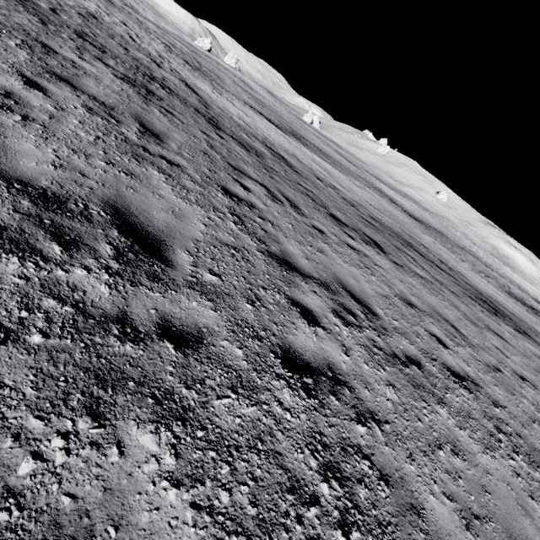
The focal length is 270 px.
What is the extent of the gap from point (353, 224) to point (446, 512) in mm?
9199

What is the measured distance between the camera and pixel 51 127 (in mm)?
3799

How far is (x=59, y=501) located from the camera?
4.25ft

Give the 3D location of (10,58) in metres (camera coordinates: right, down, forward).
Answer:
(-4.57, -3.72, 4.76)

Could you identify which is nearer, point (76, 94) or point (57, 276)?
point (57, 276)

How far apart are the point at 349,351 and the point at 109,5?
115 ft

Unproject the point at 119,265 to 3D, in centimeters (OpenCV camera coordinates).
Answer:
(-146, -4, 261)

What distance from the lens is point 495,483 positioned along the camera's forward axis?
133 inches

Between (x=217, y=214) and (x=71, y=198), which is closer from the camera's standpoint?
(x=71, y=198)

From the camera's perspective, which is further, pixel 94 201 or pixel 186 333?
pixel 94 201

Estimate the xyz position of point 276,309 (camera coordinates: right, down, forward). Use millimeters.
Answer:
(83, 516, 3551)

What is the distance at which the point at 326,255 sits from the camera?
6289 millimetres

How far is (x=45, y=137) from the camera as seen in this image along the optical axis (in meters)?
3.54

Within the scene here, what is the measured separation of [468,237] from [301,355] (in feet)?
239

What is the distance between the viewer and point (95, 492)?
54.6 inches

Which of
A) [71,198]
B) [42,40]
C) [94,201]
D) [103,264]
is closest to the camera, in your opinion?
[103,264]

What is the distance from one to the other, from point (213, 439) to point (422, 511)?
2.12 metres

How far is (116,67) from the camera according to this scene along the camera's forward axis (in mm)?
8664

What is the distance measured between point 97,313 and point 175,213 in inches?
84.1

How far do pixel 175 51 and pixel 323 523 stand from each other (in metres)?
34.9

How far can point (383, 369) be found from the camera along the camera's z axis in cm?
393

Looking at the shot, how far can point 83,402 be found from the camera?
1.64m

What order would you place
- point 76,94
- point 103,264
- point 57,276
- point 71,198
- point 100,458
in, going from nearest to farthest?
point 100,458, point 57,276, point 103,264, point 71,198, point 76,94
